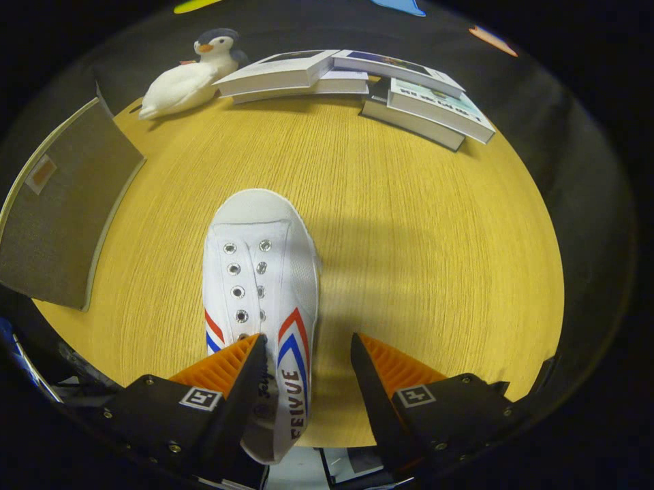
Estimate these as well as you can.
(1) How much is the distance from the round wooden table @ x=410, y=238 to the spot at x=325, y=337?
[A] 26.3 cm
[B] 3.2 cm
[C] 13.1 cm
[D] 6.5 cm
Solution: C
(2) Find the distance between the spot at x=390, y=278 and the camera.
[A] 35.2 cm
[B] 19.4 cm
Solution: B
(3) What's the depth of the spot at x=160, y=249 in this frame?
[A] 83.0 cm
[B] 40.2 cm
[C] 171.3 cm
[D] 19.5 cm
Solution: D
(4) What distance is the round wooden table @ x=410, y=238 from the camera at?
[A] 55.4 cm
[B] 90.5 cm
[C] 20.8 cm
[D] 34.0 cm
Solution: C
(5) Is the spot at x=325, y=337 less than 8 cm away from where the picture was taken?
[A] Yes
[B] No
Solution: B
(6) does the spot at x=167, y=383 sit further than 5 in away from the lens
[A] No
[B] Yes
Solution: A
